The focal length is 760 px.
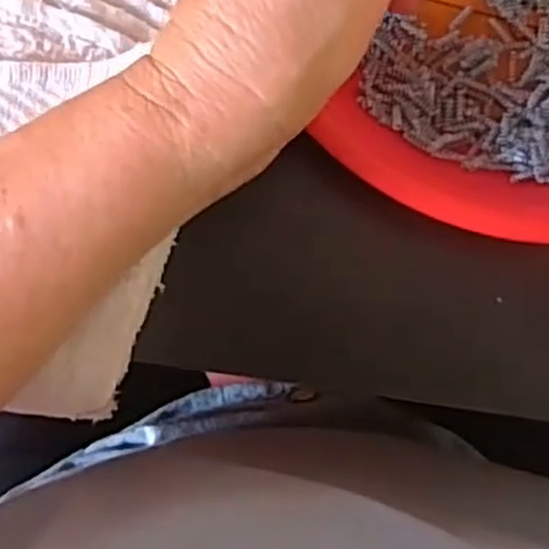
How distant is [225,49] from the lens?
18.6 cm

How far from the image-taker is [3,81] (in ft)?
0.836

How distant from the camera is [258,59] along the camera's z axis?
0.186 metres

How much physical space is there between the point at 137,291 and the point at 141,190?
74 millimetres

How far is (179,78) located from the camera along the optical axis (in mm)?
192

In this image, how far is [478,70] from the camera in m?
0.285

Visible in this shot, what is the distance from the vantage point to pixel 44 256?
7.96 inches

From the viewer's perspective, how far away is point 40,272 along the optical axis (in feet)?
0.671

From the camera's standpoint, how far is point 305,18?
0.181m

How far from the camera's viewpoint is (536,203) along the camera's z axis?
0.283 metres

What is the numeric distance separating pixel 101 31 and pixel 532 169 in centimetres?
16.2

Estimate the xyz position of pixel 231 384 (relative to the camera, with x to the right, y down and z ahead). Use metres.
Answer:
(-0.028, 0.064, 0.477)

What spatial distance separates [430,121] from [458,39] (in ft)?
0.112

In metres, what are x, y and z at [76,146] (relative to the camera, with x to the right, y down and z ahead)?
(-0.053, -0.034, 0.196)

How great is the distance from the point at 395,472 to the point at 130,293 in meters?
0.162

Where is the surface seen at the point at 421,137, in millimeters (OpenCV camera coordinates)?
(53, -50, 278)
